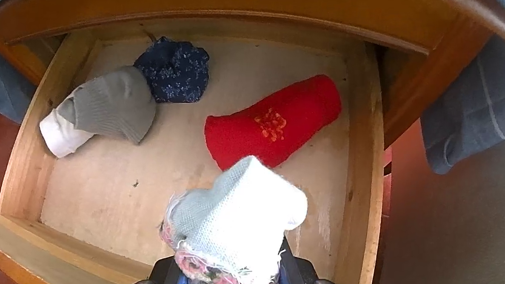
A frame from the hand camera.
farther from camera (the pale blue knitted roll at pixel column 238, row 222 vs the open drawer at pixel column 21, row 146): The open drawer
depth at the grey-and-white roll at pixel column 102, row 114: 22.0 cm
width of the red roll at pixel column 272, row 126 in scene: 5.8 cm
depth at the red roll at pixel column 272, row 126: 20.8 cm
